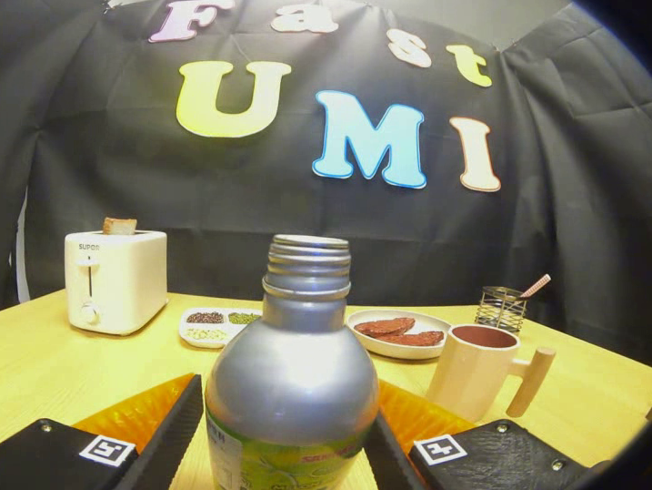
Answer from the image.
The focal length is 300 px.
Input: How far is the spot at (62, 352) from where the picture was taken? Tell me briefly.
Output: About 23.2 cm from the camera.
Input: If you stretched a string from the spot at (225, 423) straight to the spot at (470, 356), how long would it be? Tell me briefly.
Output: Straight line: 21.9 cm.
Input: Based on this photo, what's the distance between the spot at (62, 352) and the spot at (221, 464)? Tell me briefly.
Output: It's about 31.4 cm.
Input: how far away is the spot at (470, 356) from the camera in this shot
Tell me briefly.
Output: Close to 22.3 cm.
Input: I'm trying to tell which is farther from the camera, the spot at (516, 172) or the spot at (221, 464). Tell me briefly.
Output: The spot at (516, 172) is further away.
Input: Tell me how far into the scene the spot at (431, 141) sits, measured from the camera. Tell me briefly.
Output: About 79.0 cm.
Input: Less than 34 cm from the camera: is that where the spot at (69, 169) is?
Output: No
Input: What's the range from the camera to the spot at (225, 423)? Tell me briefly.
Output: 8.2 cm.
